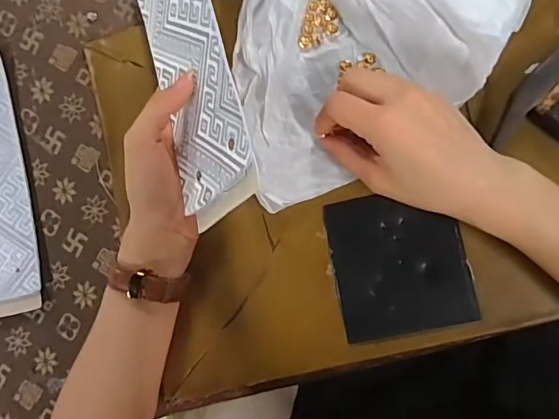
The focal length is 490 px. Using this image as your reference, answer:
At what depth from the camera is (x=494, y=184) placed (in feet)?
1.03

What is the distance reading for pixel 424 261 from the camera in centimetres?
37.3

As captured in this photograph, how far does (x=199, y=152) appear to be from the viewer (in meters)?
0.34

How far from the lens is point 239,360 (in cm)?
39.0

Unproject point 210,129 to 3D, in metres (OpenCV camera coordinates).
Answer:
(-0.047, -0.054, 0.332)

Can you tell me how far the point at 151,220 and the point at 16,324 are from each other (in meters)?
0.19

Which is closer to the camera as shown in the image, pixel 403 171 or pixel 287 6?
pixel 403 171

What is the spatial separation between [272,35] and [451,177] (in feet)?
0.56

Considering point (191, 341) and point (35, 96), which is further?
point (35, 96)

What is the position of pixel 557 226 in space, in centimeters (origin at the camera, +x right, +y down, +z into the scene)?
(17.6, 1.1, 31.0)

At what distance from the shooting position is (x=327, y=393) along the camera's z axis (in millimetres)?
511

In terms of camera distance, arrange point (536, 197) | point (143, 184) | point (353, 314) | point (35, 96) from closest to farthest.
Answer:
point (536, 197) < point (143, 184) < point (353, 314) < point (35, 96)

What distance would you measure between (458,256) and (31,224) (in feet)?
1.18

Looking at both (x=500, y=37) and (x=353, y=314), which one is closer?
(x=500, y=37)

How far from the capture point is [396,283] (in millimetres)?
376

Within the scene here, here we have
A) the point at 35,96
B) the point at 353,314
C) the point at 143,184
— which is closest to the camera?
the point at 143,184

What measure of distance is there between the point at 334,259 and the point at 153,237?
0.457ft

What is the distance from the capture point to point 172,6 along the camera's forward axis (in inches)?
14.36

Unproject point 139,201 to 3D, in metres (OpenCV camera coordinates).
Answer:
(-0.099, -0.005, 0.347)

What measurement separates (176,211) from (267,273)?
9.0 centimetres

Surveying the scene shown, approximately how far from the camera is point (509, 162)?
0.33 metres

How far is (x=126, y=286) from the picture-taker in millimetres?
351

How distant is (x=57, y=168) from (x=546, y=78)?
0.40 m
